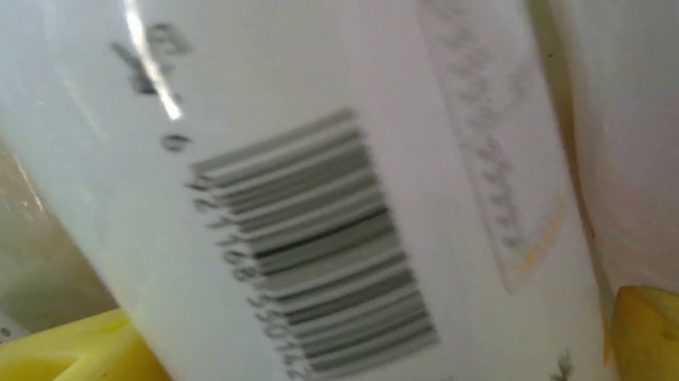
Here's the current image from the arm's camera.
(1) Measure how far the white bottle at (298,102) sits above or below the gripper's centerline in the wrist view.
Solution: 5.6 centimetres up
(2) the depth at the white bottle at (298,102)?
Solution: 4.0 centimetres
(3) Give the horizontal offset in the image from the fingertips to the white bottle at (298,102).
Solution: 0.9 centimetres to the left
